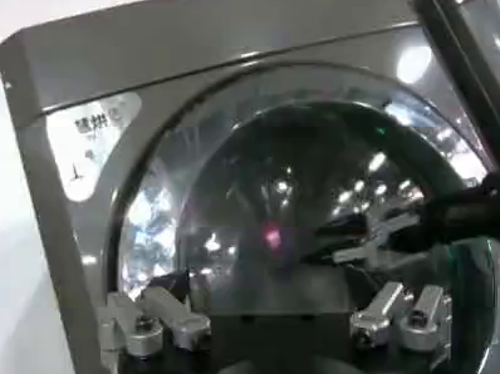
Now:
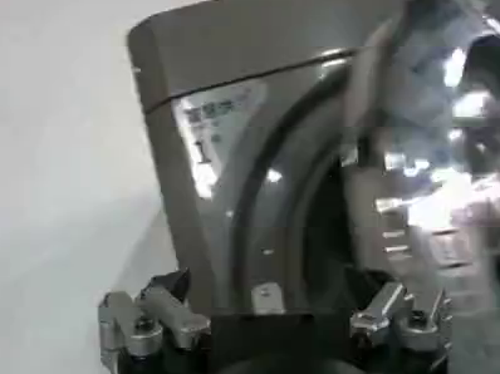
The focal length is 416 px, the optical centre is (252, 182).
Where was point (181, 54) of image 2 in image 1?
[52, 69]
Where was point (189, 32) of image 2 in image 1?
[60, 46]
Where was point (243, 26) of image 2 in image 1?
[117, 40]
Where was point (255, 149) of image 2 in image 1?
[129, 164]
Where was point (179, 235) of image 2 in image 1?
[53, 255]
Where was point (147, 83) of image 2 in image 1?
[17, 99]
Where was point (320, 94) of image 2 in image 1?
[197, 106]
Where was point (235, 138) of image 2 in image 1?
[108, 153]
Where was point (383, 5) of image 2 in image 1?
[259, 18]
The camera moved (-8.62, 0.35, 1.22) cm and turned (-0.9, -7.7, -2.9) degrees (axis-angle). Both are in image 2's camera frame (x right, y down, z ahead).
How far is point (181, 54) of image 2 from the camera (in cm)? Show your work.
Match in image 1: (52, 69)
Lens distortion: small
With the camera's turn undone = (52, 69) rotated by (0.9, 7.7, 2.9) degrees = (122, 60)
Shift in x = 122 - 181 = -59 px
Pixels from centre = 122 - 252 = -130 px
Depth = (focal length × move right - pixels from centre × move ahead) / shift = (416 × (-8.62) - (-130) × 1.22) / (-59) = (-3585.92 - (-158.6)) / (-59) = -3427.32 / (-59) = 58.1 cm
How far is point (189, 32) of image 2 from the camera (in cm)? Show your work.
Match in image 1: (60, 46)
Lens distortion: small
With the camera's turn undone = (60, 46) rotated by (0.9, 7.7, 2.9) degrees = (130, 38)
Shift in x = 130 - 189 = -59 px
Pixels from centre = 130 - 252 = -122 px
Depth = (focal length × move right - pixels from centre × move ahead) / shift = (416 × (-8.62) - (-122) × 1.22) / (-59) = (-3585.92 - (-148.84)) / (-59) = -3437.08 / (-59) = 58.3 cm
